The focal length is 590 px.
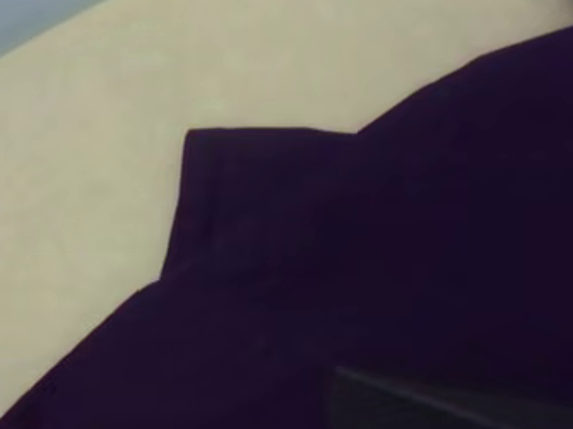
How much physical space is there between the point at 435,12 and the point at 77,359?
29.0 cm

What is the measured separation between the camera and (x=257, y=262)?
0.280 m

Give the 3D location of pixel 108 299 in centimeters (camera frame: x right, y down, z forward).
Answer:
(-9.2, 4.5, 29.7)

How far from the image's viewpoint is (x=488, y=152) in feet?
0.939

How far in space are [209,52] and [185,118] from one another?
0.167ft

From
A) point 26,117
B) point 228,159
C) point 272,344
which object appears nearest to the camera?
point 272,344

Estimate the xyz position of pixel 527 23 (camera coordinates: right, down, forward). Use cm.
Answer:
(15.6, -11.8, 33.6)

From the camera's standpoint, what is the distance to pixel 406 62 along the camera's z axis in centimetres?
33.4

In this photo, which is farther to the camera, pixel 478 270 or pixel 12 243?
pixel 12 243

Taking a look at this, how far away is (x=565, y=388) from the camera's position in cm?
23.5

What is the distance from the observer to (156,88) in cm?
35.1

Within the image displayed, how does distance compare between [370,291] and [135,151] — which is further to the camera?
[135,151]

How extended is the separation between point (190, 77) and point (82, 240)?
0.390 feet

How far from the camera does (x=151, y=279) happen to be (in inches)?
11.78

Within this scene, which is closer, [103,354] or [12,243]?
[103,354]

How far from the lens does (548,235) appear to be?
26.5 cm

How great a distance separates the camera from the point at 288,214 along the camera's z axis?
0.287 metres

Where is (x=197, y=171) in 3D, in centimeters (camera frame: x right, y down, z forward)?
(-4.7, -2.3, 31.3)

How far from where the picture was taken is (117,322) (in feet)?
0.916

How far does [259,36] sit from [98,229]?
155mm

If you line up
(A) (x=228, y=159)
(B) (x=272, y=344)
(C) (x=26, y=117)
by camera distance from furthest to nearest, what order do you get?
(C) (x=26, y=117) > (A) (x=228, y=159) > (B) (x=272, y=344)

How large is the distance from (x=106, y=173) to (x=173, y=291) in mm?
93

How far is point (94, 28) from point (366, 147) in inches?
8.47
